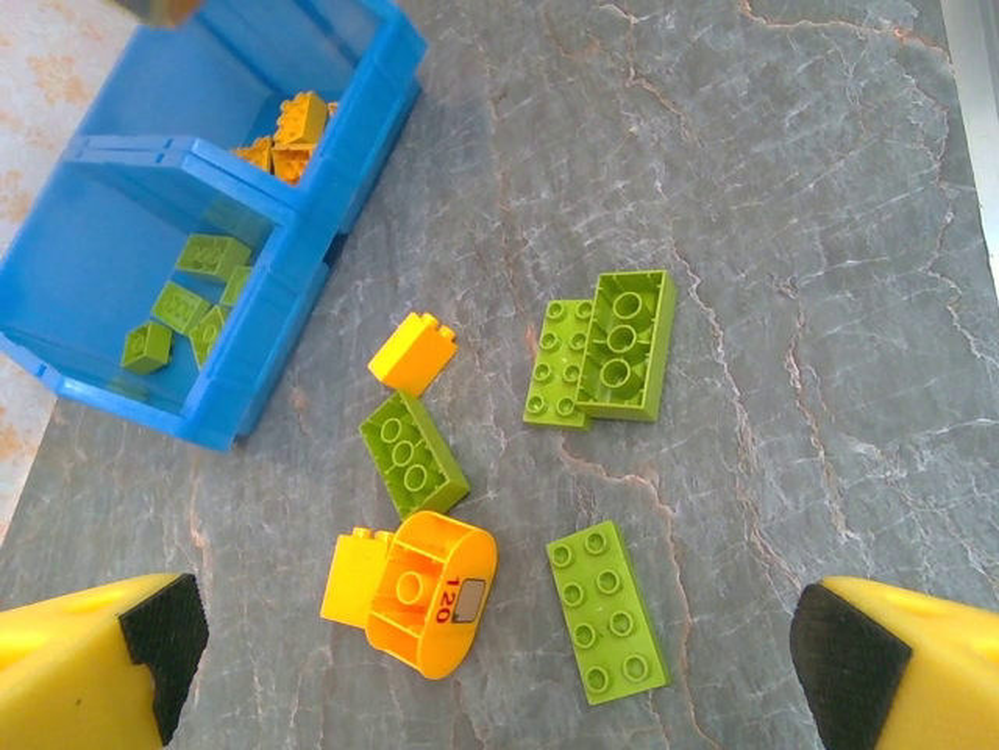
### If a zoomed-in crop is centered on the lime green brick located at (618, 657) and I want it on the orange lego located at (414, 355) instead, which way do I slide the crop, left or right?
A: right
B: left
B

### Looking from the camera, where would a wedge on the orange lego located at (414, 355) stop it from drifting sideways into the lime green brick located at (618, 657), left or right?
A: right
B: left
A

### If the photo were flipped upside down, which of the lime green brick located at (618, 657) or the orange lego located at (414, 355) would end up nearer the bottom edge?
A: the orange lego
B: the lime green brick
A

